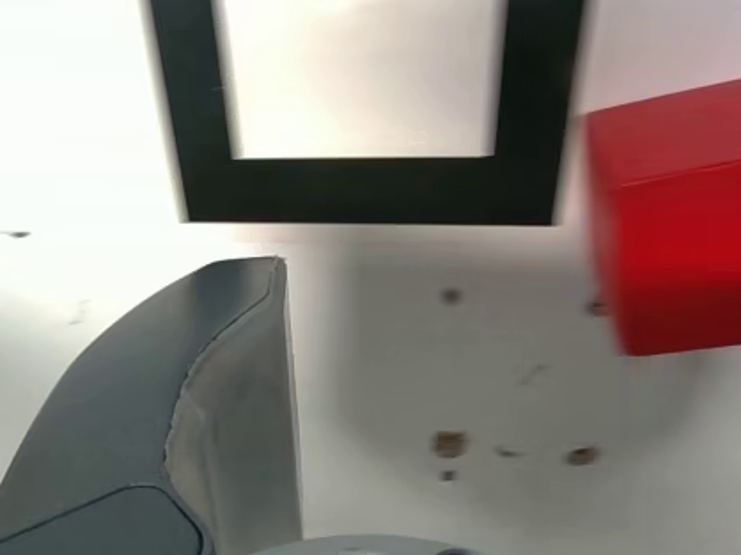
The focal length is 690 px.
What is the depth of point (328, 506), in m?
0.25
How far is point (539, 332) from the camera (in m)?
0.19
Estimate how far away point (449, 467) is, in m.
0.23
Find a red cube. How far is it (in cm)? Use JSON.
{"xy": [717, 213], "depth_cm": 12.0}
